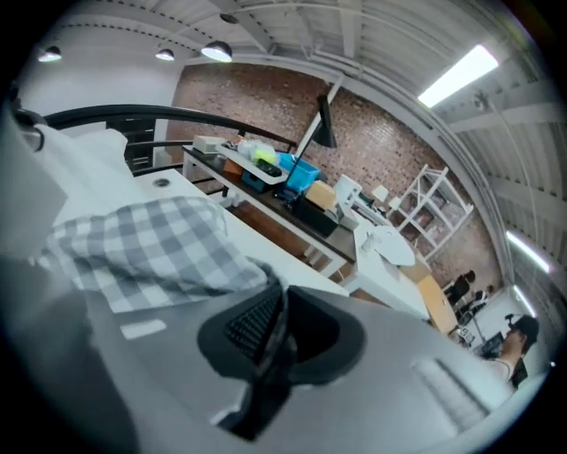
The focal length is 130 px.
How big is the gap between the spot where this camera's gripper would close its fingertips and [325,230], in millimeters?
503

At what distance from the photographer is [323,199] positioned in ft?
1.846

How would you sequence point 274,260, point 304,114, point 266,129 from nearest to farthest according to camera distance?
point 274,260, point 304,114, point 266,129

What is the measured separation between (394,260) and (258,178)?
0.812m

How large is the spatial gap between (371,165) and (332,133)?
6.946 feet

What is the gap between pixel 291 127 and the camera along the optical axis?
2372 millimetres

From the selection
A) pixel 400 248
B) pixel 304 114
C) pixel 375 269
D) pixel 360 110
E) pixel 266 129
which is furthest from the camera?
pixel 266 129

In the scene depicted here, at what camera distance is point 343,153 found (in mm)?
2209

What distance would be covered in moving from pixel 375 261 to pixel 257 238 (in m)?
0.605

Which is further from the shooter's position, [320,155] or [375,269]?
[320,155]

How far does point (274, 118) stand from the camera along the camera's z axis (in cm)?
241.6

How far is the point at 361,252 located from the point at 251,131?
147.9 centimetres

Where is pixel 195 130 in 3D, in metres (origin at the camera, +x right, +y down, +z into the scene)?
(-2.855, -2.903, 3.314)

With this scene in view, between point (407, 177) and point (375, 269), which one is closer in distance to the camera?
point (375, 269)

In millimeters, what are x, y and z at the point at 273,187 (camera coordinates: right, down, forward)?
(-62, -184, 704)

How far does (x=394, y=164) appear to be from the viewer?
6.244 feet

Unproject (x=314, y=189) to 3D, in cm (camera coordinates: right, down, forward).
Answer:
(12.7, -14.1, 56.5)

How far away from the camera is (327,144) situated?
0.586 meters

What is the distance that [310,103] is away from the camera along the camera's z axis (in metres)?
2.053

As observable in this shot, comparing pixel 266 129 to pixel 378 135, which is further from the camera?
pixel 266 129

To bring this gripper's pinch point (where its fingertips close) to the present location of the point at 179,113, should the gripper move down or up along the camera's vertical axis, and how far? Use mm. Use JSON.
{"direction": "up", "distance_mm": 714}

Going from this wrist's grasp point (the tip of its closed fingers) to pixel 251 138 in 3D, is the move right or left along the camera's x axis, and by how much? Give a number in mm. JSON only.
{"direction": "left", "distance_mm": 774}

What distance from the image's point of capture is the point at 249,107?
2494 mm

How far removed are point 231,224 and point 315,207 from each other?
36.4cm

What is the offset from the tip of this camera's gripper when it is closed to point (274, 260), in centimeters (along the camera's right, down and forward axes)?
(-2.1, 4.8, 23.5)

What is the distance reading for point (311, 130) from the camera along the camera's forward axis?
2.145 meters

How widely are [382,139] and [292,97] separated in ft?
6.243
